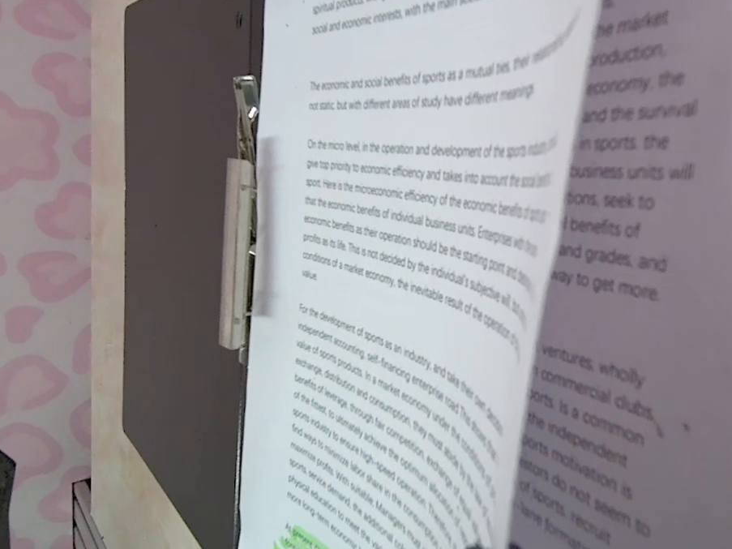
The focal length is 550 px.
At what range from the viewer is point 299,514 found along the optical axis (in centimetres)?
22.3

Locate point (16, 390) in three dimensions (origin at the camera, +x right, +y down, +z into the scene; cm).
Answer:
(-35.3, 11.3, 67.0)

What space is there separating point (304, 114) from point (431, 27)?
0.232ft

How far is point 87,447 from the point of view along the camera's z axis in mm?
711

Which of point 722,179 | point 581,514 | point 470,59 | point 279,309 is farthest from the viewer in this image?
point 279,309

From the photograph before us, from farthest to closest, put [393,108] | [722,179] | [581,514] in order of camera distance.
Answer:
[393,108], [581,514], [722,179]

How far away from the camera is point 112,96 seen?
0.512 metres

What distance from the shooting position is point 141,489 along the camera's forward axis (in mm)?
459

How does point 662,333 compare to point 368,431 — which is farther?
point 368,431

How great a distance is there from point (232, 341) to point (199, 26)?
179 mm

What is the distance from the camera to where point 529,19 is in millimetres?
123

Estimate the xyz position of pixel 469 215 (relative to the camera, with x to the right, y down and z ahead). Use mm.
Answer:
(28, -15, 143)

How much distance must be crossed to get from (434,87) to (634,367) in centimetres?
9.2

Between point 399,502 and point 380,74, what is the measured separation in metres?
0.126

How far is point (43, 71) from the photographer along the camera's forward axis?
2.099 ft

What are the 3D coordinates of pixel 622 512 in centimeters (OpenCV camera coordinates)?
(5.3, 4.6, 10.4)

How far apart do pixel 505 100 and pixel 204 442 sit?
0.266 metres

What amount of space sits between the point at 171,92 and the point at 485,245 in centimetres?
28.6

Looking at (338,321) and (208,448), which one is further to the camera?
(208,448)

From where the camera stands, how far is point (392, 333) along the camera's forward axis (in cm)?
17.4

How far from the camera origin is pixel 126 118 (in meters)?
0.459

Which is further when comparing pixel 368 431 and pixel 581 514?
pixel 368 431

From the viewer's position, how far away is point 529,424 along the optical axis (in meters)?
0.127
